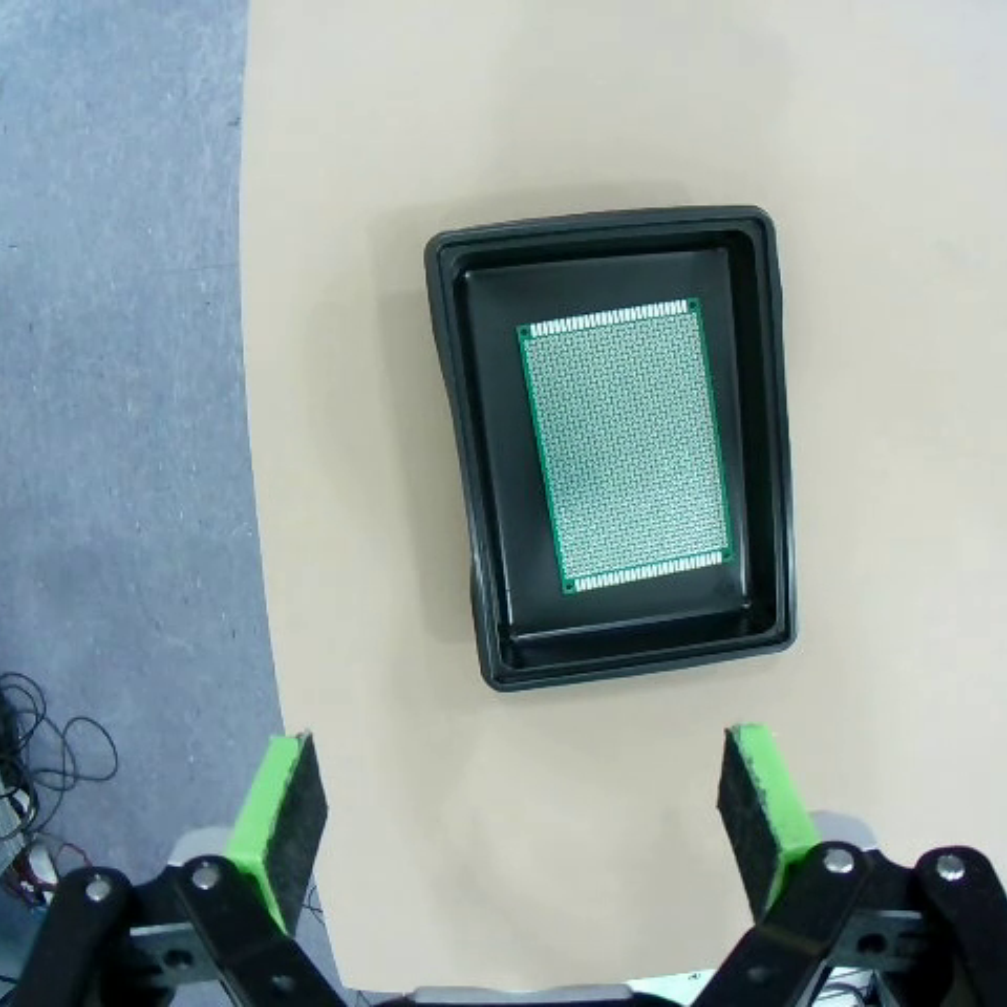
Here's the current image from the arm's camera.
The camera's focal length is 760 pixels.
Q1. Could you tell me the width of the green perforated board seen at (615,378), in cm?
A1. Roughly 7.9 centimetres

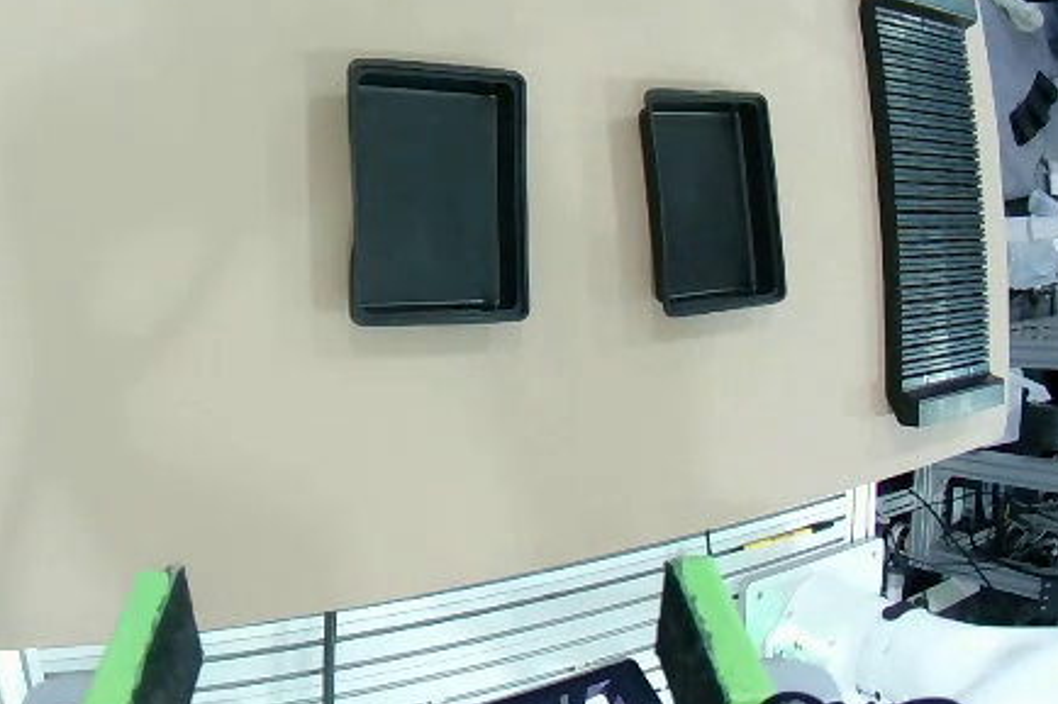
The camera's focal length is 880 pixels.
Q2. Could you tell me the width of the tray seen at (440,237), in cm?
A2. Roughly 12.9 centimetres

